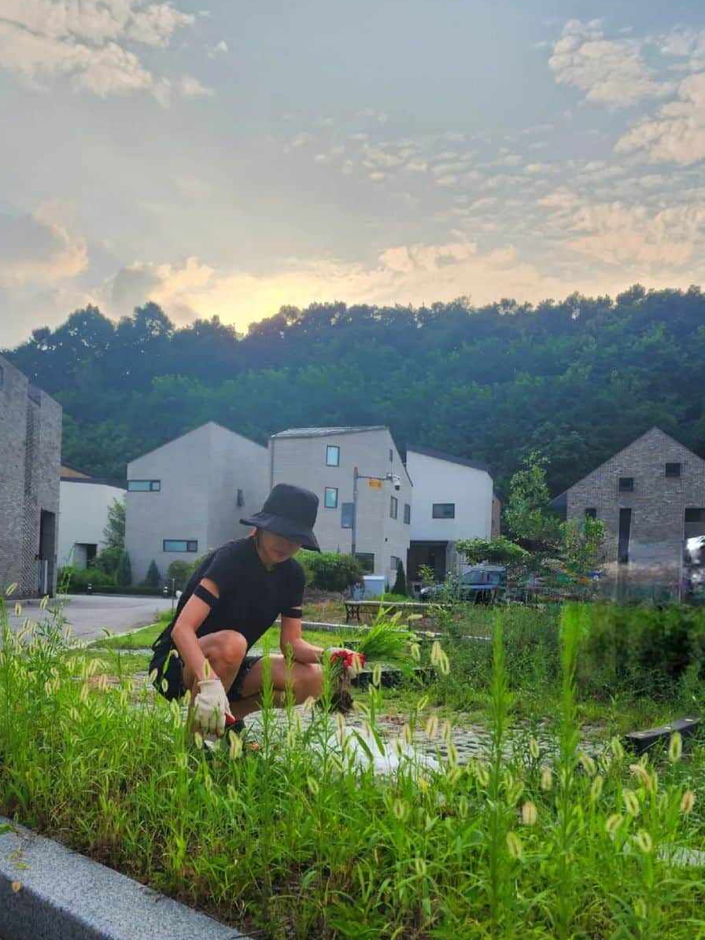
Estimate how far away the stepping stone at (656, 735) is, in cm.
377.0
